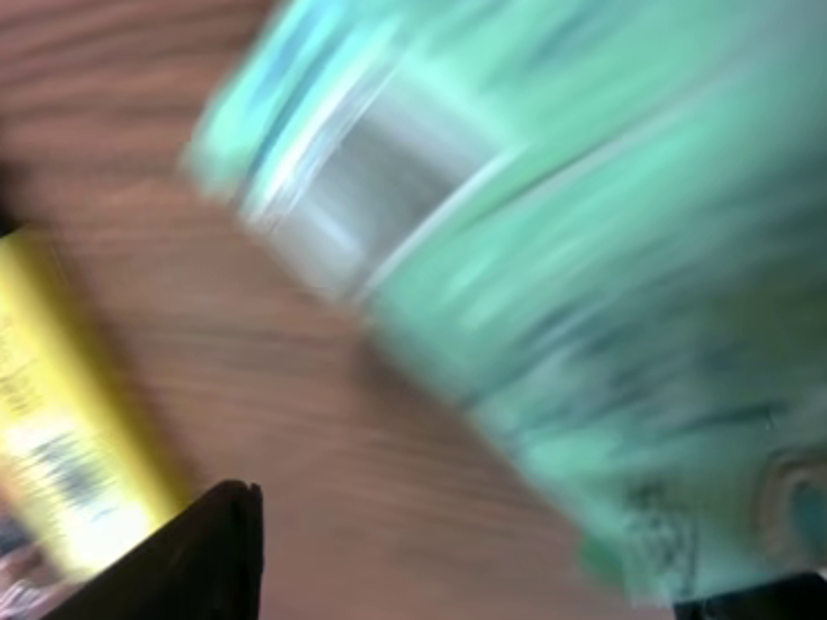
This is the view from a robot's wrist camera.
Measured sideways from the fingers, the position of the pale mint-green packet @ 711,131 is 0.024 m right.
